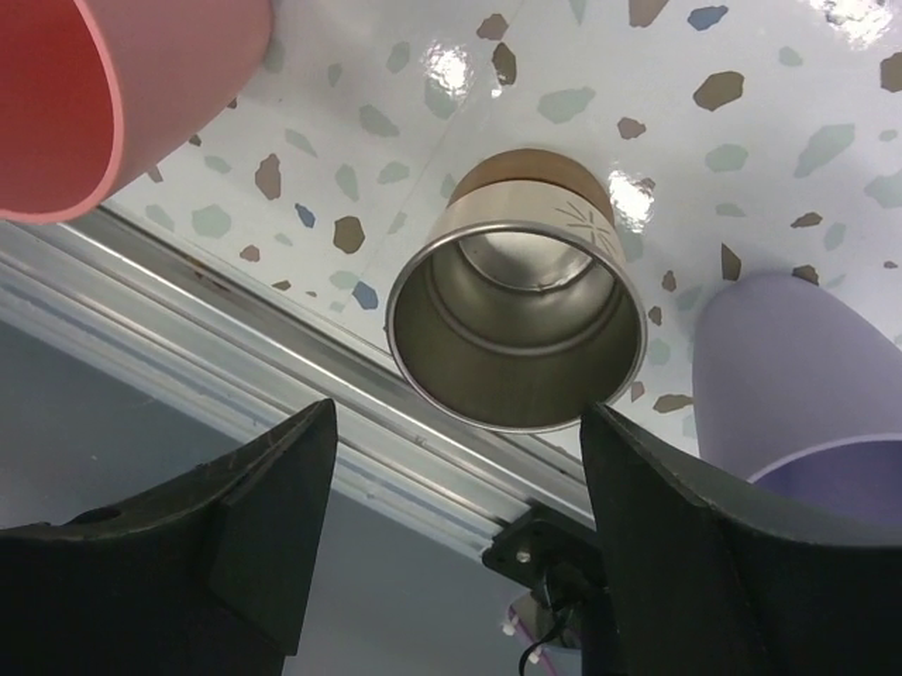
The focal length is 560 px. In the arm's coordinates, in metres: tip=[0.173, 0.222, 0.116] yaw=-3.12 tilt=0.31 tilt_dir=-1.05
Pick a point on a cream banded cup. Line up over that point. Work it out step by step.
Cream banded cup: pixel (516, 313)
Spot straight below the gripper: (497, 246)
Gap right in the picture: about 0.011 m
Gap up in the picture: about -0.020 m
Picture right, in the arm's axes = (cos(yaw), sin(yaw)) = (cos(-3.12), sin(-3.12)) = (-1.000, -0.022)
Picture up, in the arm's axes = (-sin(yaw), cos(yaw)) = (0.022, -1.000)
Move = gap right * picture right + gap up * picture up = 0.011 * (-1.000, -0.022) + (-0.020) * (0.022, -1.000) = (-0.011, 0.020) m
New position = tip + move = (0.173, 0.222) + (-0.011, 0.020) = (0.162, 0.242) m
Length of the move = sqrt((-0.011)^2 + 0.020^2) = 0.023 m
Lined up already (within 0.02 m)? 0.023 >= 0.02, so no
